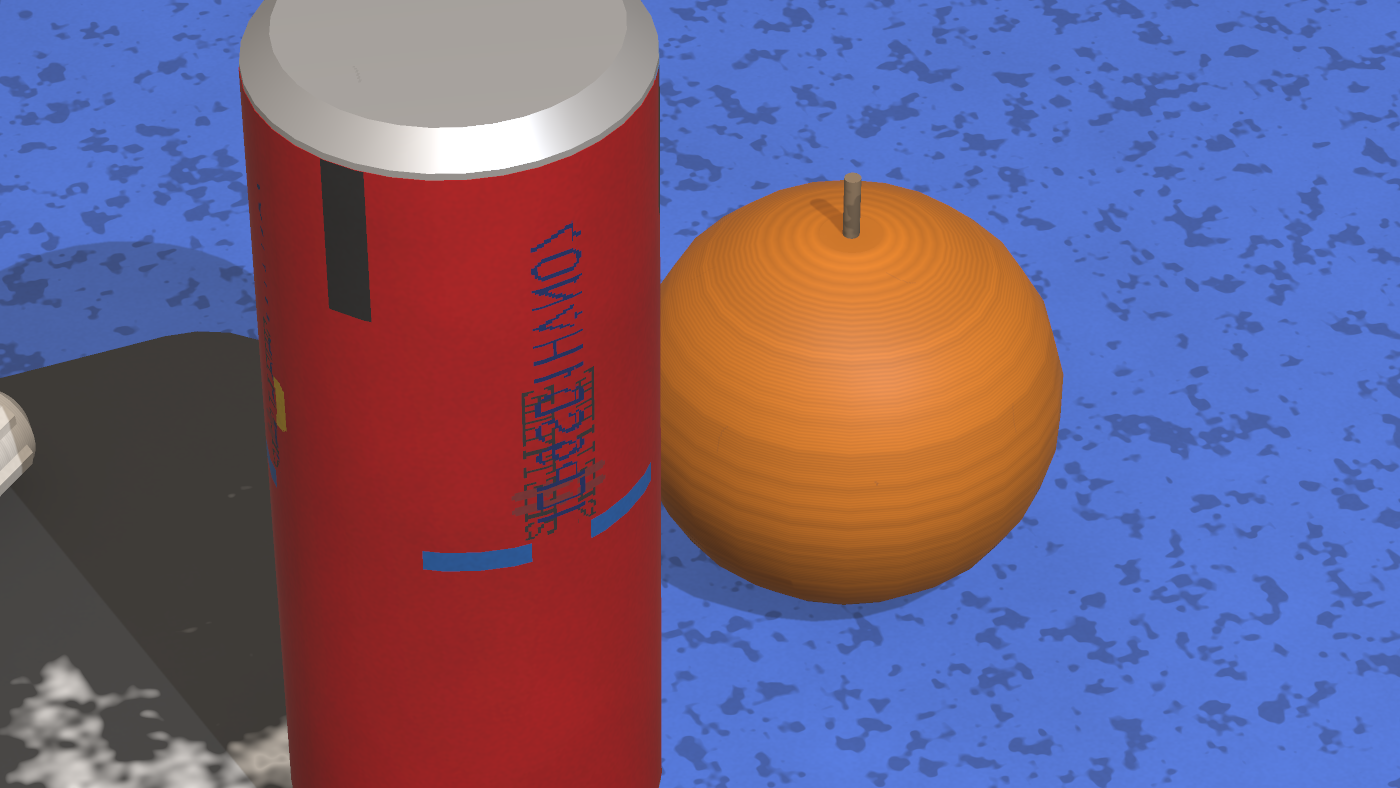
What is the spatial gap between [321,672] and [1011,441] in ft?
0.366

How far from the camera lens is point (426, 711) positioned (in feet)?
2.011

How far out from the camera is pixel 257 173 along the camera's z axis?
1.885ft

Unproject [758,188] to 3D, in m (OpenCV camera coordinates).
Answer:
(0.010, -0.035, 0.776)

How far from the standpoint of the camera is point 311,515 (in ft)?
1.973

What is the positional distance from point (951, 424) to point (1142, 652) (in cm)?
5.4

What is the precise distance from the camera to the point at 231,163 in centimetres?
78.1

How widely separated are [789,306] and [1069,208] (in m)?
0.125

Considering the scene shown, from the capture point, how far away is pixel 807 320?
2.158 ft

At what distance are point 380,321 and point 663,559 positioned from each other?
5.48 inches

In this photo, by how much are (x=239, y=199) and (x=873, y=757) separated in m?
0.171

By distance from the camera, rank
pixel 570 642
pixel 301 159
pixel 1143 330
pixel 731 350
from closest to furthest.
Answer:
1. pixel 301 159
2. pixel 570 642
3. pixel 731 350
4. pixel 1143 330

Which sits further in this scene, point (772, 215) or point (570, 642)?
point (772, 215)

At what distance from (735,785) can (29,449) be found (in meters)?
0.125

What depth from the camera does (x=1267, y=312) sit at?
2.461 feet

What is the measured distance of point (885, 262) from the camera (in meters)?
0.663

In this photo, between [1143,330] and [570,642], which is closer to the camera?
[570,642]

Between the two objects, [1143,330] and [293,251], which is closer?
[293,251]

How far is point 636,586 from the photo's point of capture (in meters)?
0.617

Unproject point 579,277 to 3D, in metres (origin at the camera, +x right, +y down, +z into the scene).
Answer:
(-0.015, -0.015, 0.573)

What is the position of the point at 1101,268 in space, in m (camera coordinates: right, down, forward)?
(0.067, -0.021, 0.759)

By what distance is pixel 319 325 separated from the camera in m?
0.578

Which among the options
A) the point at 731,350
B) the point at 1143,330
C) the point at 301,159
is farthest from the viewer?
the point at 1143,330
